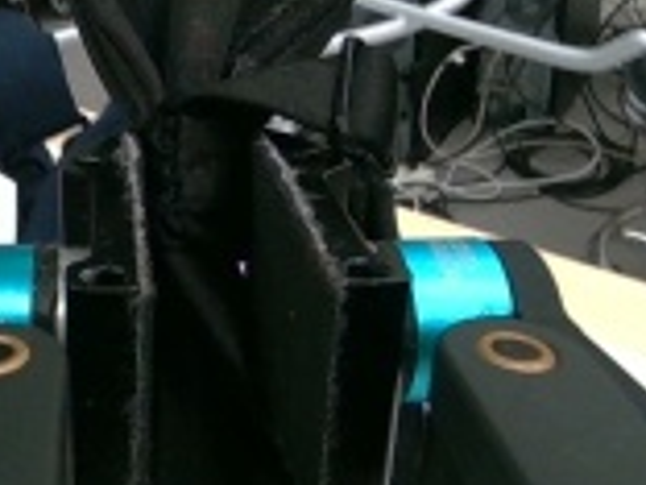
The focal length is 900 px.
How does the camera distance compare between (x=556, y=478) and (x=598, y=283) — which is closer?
(x=556, y=478)

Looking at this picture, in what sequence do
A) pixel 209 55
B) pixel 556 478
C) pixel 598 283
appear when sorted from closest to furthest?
pixel 556 478 → pixel 209 55 → pixel 598 283

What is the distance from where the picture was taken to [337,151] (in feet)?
0.328

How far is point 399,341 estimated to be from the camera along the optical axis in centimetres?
8.2

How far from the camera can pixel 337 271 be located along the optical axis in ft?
0.265

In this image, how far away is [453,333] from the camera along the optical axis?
0.074 m

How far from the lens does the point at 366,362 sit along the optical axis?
0.081 metres

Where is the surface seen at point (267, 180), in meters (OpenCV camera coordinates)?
(-0.006, -0.007, 0.097)

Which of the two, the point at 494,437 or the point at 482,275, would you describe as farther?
the point at 482,275

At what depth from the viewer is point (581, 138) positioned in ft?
5.968

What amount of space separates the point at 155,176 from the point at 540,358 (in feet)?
0.154

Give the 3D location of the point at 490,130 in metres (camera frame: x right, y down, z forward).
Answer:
(0.313, -0.221, 1.864)

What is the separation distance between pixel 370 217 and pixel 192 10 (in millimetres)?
34

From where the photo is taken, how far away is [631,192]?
5.579ft

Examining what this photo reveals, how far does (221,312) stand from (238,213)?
0.039ft

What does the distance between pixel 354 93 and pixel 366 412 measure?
0.125ft

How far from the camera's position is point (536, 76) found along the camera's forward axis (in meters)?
1.814

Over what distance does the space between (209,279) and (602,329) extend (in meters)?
0.377

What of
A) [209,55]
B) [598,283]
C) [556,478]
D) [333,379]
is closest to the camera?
[556,478]

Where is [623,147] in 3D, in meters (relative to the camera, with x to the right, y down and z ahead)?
(0.532, -0.180, 1.813)

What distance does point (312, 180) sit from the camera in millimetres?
95
